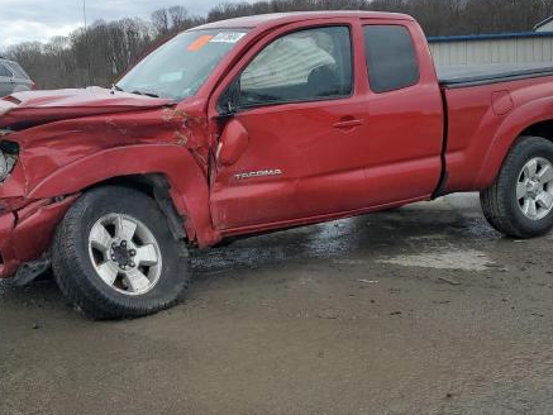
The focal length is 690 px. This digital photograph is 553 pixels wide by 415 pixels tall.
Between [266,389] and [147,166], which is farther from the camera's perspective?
[147,166]

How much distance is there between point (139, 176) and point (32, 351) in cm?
119

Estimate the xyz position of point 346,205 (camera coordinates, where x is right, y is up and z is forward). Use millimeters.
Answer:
(500, 15, 4967)

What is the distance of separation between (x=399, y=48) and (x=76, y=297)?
10.1 feet

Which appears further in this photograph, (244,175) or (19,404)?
(244,175)

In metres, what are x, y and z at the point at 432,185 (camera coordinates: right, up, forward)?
(1.22, 0.18, 5.44)

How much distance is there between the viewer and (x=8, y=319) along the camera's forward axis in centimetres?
421

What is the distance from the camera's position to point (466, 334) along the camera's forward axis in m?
3.80

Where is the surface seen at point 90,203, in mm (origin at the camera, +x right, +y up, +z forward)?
(-1069, 25, 3907)

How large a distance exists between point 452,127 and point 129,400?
345 cm

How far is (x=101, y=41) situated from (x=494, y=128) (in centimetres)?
7007

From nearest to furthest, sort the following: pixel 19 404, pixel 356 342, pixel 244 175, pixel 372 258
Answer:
pixel 19 404 < pixel 356 342 < pixel 244 175 < pixel 372 258

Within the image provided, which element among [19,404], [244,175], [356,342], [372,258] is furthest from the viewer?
[372,258]

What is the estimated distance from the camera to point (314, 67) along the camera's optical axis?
15.9ft

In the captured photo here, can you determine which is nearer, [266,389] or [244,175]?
[266,389]

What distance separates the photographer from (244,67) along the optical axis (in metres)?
4.51

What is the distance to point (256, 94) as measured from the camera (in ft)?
14.9

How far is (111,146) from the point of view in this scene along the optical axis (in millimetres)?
3986

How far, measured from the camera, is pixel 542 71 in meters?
6.02

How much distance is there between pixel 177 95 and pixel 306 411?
7.76 feet

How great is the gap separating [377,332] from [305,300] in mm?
673

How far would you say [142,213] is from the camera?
163 inches

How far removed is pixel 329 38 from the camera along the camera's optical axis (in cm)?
499
